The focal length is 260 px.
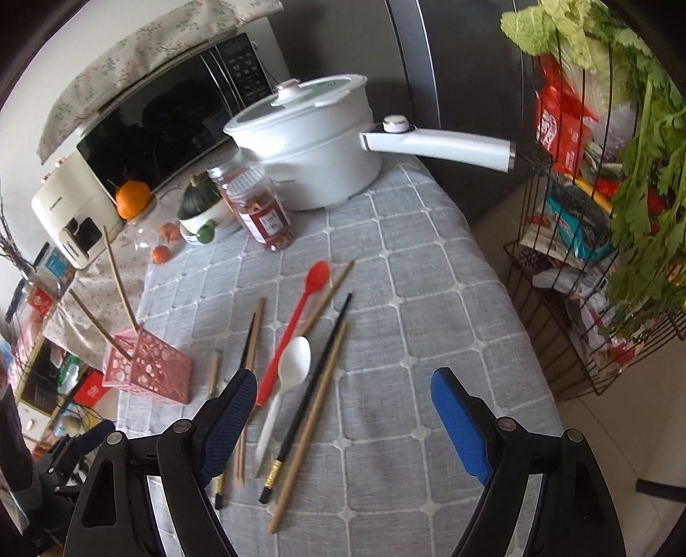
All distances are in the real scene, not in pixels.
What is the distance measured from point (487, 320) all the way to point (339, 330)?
0.156m

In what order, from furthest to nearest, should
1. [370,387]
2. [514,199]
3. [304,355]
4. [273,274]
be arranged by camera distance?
[514,199], [273,274], [304,355], [370,387]

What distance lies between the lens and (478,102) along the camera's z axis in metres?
0.394

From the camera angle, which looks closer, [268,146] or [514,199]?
[268,146]

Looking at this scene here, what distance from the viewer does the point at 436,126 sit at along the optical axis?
40.3 centimetres

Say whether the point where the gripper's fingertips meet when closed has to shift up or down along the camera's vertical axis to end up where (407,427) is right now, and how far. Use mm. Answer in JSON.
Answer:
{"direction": "down", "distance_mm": 74}

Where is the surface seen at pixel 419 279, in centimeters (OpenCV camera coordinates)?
(8.4, -2.5, 28.8)

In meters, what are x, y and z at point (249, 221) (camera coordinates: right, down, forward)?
(-0.127, -0.107, 0.324)

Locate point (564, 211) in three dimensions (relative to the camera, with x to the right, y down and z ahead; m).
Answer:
(0.268, -0.111, 0.226)

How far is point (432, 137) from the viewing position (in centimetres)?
27.3

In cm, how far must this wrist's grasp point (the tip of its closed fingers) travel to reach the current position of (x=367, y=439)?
12.1

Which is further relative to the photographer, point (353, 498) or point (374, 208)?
point (374, 208)

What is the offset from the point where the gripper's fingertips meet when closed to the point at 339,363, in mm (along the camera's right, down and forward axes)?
(-6, 26, 132)

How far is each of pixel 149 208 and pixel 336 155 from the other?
0.377m

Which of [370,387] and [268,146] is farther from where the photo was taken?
[268,146]

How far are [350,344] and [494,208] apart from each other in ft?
2.376

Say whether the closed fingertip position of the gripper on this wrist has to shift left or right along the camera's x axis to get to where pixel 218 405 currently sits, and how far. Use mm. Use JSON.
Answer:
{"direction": "left", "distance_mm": 47}

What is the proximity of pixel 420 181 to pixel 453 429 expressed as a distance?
39.0 cm

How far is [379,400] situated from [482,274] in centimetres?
17.7

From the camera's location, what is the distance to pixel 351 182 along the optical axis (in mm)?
368

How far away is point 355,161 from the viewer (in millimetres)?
345

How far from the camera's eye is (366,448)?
0.681 ft

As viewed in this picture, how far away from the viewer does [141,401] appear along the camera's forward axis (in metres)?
0.294

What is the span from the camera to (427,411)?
0.212m

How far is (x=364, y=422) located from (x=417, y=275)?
169 mm

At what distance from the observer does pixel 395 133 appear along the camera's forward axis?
29.1cm

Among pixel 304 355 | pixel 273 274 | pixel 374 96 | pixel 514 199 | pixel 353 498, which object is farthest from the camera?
pixel 514 199
